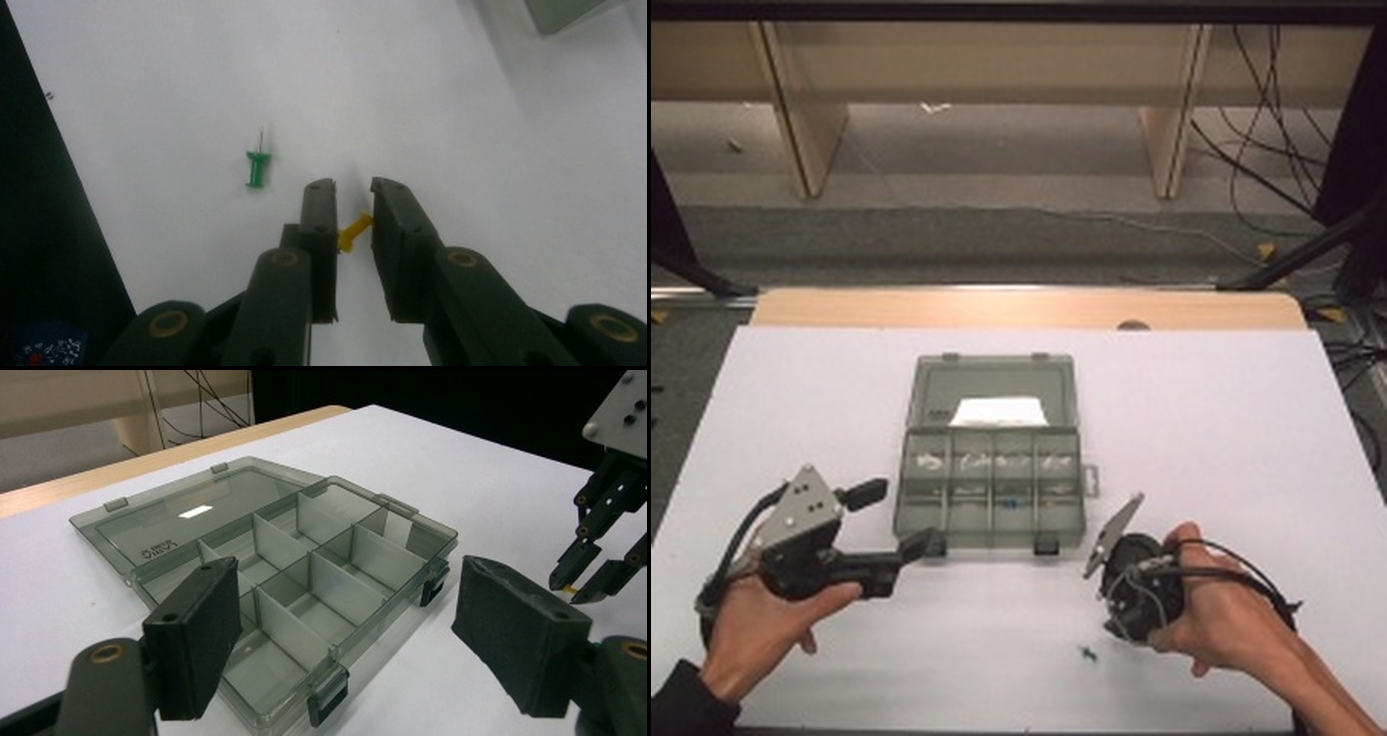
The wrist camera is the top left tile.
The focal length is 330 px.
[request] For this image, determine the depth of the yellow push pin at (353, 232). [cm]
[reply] Around 12.3 centimetres.
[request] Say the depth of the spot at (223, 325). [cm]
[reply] Around 6.0 centimetres.
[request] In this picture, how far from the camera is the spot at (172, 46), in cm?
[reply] Around 12.6 centimetres.
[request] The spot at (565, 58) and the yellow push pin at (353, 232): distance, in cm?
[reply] Around 9.9 centimetres.
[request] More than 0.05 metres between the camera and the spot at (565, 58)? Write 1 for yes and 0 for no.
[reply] 1
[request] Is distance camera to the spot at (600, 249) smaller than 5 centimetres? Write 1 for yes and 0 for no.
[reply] 0
